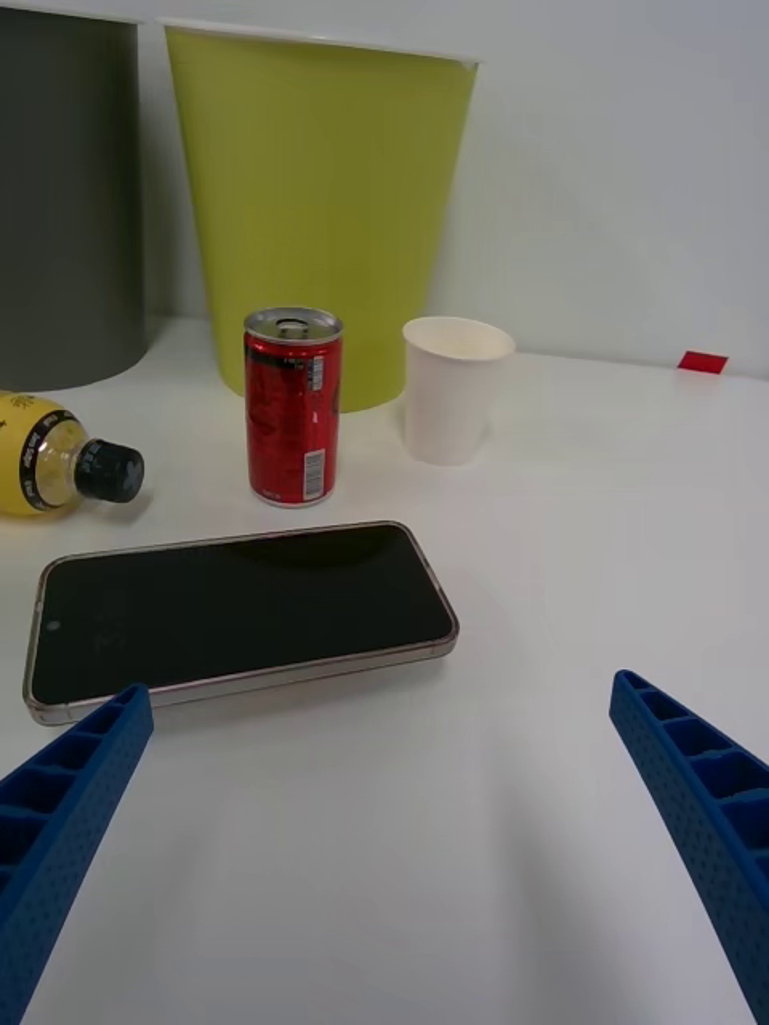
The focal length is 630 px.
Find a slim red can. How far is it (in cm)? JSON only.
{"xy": [293, 404], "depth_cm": 32.9}
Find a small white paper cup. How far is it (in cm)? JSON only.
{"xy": [450, 388], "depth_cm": 38.7}
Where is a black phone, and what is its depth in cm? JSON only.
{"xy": [236, 609], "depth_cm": 25.3}
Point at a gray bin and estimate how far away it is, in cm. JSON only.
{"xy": [64, 192], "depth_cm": 39.2}
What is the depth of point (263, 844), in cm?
21.8
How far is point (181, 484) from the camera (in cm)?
38.3
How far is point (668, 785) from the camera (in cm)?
11.4
